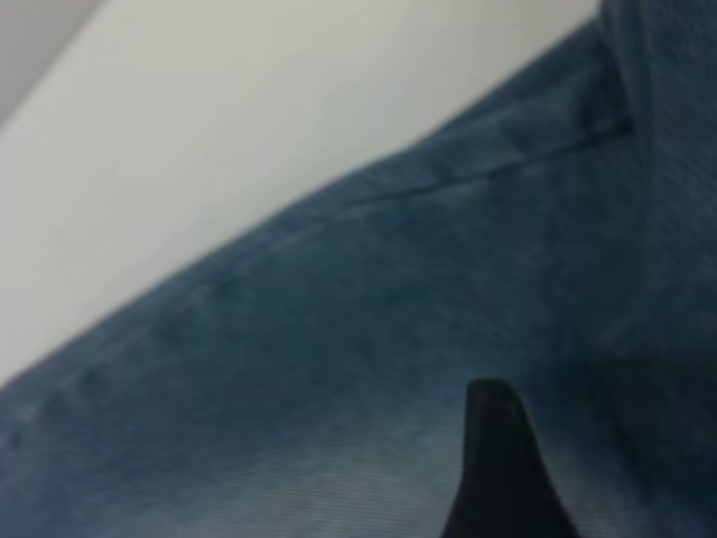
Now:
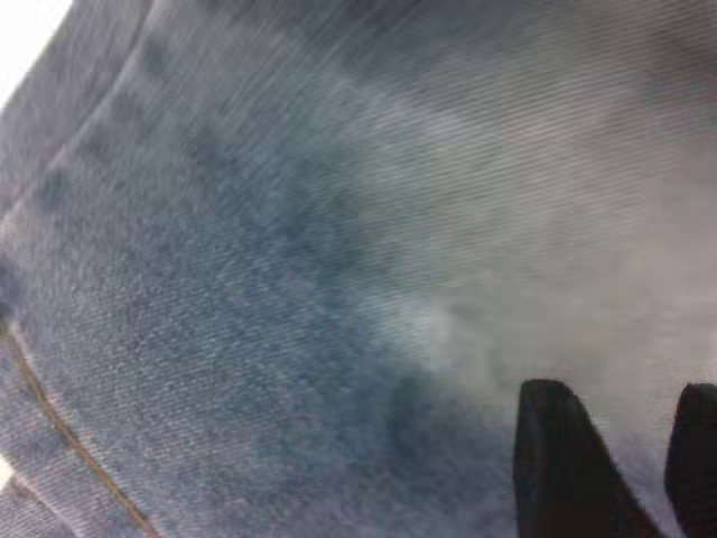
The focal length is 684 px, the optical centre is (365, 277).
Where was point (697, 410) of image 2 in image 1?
on the gripper
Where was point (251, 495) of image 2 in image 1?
out of view
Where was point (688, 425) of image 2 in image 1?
on the gripper
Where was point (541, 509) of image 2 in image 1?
on the gripper
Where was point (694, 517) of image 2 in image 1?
on the gripper
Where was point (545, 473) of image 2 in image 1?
on the gripper
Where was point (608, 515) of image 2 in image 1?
on the gripper
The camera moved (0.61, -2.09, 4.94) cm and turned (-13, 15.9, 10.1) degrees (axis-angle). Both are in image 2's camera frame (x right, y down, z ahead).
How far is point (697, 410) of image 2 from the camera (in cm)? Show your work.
Same point in image 1: it moves with the camera, so can't triangulate
Depth ≈ 12.0 cm
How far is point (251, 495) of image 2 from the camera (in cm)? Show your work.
Same point in image 1: out of view, so can't triangulate
Depth ≈ 16.4 cm
